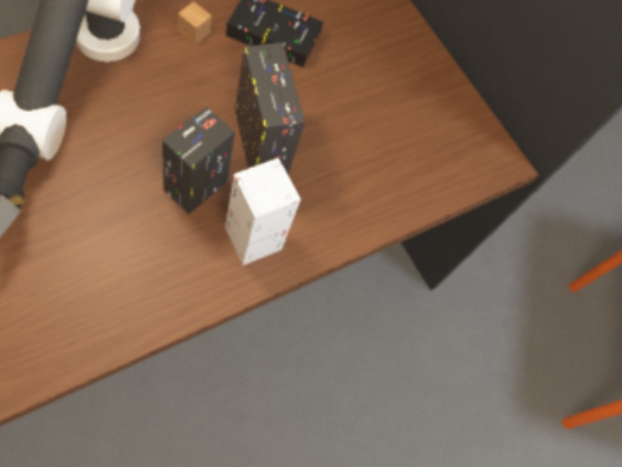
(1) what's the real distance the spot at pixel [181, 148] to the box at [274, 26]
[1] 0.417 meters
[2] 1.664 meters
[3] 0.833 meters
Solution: [1]
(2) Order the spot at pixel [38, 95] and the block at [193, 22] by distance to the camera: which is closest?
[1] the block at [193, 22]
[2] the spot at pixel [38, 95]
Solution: [2]
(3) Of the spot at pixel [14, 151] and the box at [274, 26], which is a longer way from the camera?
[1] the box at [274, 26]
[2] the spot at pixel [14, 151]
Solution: [1]
